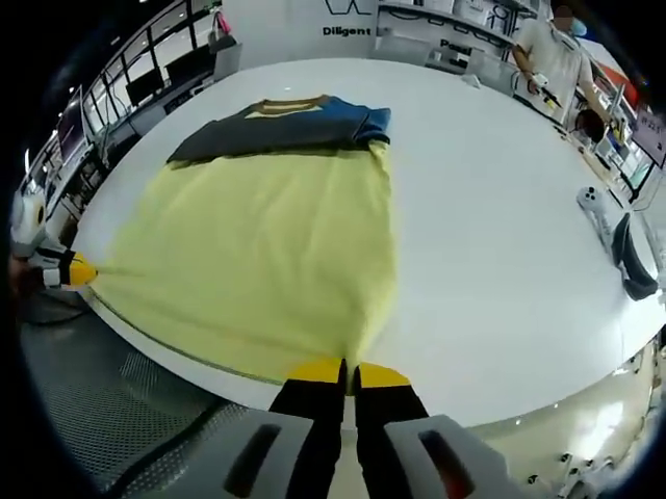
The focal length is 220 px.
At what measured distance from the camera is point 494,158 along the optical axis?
0.834 ft

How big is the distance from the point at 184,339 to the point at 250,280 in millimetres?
73

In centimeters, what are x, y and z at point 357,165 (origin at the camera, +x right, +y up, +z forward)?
(1.3, 10.2, 22.2)

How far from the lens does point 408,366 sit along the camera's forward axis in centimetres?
12.8

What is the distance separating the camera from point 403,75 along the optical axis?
494 mm

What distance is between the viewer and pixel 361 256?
0.165 meters

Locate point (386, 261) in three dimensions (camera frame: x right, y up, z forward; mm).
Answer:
(31, -1, 163)

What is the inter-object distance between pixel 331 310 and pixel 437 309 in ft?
0.250

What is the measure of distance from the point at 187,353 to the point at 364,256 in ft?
0.514

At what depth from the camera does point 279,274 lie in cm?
15.5

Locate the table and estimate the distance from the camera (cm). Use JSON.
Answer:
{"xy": [489, 218], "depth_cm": 19.1}

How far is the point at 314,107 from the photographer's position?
12.04 inches

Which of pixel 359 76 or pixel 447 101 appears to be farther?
pixel 359 76

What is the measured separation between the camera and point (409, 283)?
0.157 meters

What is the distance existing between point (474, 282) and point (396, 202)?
0.100m

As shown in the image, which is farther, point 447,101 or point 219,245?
point 447,101

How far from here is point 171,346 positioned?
123 mm

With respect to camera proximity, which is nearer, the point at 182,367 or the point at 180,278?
the point at 182,367
